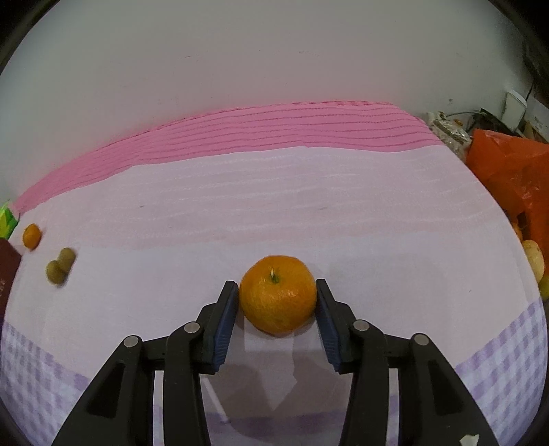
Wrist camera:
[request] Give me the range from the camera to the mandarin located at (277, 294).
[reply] 9.7 cm
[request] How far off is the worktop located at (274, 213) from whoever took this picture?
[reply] 16.8 cm
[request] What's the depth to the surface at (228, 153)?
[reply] 23.1 cm
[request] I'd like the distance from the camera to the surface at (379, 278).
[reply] 12.7 cm
